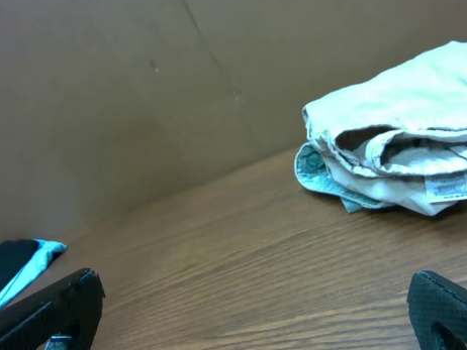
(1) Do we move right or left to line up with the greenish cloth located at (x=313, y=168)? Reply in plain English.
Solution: From the hand's current position, the greenish cloth located at (x=313, y=168) is to the right.
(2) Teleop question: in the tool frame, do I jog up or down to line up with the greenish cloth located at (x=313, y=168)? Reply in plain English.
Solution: For pointing at the greenish cloth located at (x=313, y=168), the required vertical shift in the end effector's frame is down.
